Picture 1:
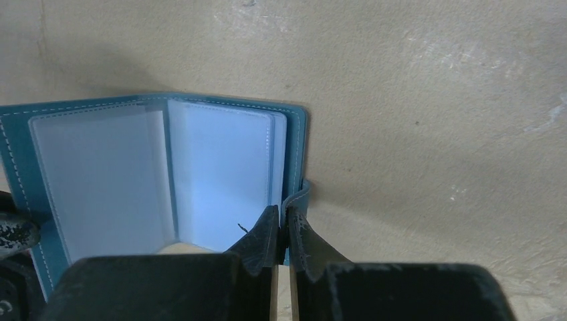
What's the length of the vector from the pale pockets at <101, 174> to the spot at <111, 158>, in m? 0.009 m.
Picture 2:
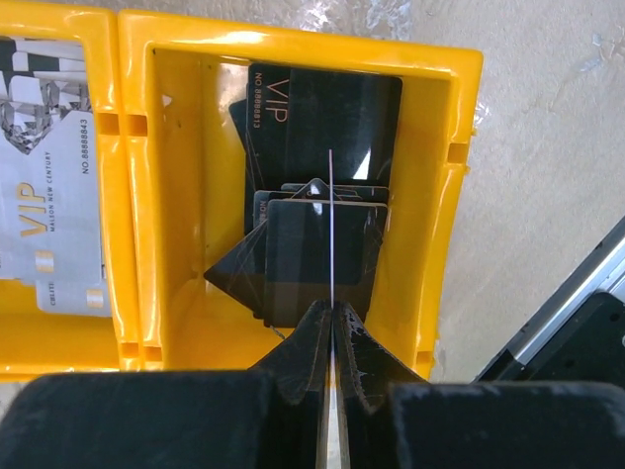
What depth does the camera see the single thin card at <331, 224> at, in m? 0.215 m.
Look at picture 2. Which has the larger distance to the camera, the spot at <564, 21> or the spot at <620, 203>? The spot at <620, 203>.
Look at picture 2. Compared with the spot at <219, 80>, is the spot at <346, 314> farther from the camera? No.
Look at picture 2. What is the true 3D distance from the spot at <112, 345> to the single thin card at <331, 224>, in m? 0.131 m.
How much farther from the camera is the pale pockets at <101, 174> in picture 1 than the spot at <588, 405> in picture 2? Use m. 0.114 m.
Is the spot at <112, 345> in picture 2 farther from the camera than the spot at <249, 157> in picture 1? Yes.
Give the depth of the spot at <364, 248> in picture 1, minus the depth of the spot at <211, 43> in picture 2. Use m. 0.040 m.
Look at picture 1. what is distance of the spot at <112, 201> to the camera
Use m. 0.153 m.
